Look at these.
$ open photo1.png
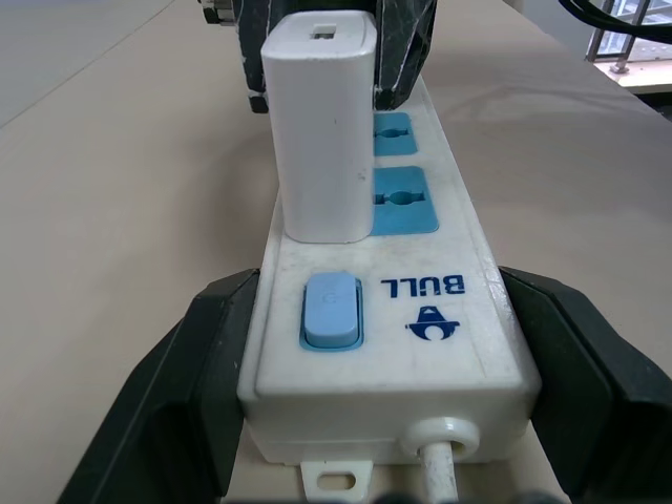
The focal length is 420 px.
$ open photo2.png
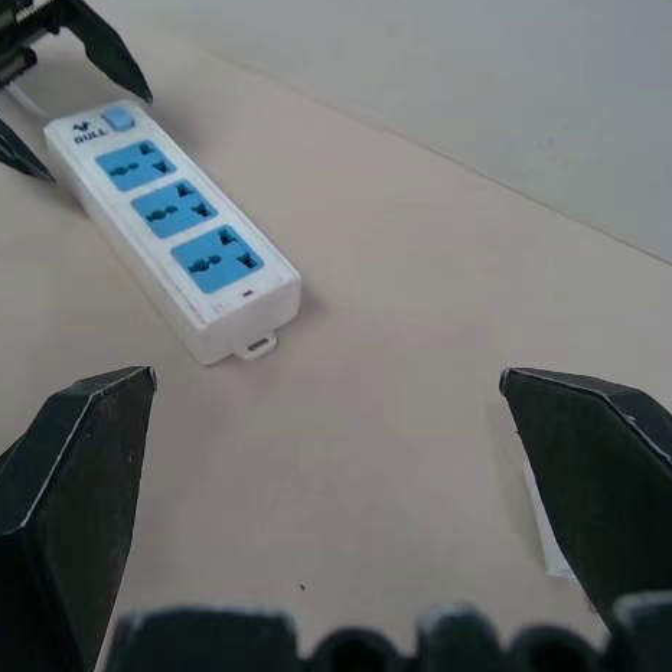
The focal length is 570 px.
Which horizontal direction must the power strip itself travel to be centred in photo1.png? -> Left.
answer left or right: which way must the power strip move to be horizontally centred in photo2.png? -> Right.
